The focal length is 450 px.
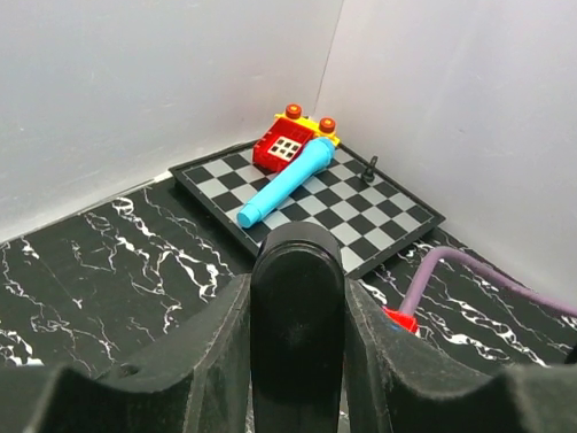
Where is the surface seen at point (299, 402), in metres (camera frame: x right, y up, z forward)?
(0.004, -0.057, 0.136)

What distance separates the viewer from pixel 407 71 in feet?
2.372

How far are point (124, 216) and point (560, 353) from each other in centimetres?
62.5

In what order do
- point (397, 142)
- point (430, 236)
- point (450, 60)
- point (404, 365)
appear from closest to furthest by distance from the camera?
point (404, 365) → point (450, 60) → point (430, 236) → point (397, 142)

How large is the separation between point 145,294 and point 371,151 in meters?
0.484

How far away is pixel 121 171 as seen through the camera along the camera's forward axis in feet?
2.150

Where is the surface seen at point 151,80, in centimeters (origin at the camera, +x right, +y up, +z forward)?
(-18.1, 17.9, 60.8)

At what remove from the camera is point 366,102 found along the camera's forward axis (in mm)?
807

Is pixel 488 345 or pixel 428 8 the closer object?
pixel 488 345

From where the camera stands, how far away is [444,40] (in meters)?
0.663

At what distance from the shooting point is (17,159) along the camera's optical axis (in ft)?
1.750

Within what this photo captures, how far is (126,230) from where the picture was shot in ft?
1.998

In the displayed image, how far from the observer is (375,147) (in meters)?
0.817

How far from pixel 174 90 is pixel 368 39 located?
0.340 metres

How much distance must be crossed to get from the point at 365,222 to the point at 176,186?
0.293 meters

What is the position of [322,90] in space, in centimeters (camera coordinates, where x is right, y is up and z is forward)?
(6.8, 24.5, 88.2)

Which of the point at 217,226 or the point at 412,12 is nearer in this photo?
the point at 217,226

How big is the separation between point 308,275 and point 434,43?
2.138 ft

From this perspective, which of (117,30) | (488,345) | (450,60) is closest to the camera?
(117,30)

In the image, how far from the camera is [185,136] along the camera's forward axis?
2.331ft

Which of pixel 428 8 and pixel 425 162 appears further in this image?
pixel 425 162

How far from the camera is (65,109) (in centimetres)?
54.4

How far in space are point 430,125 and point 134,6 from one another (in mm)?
458
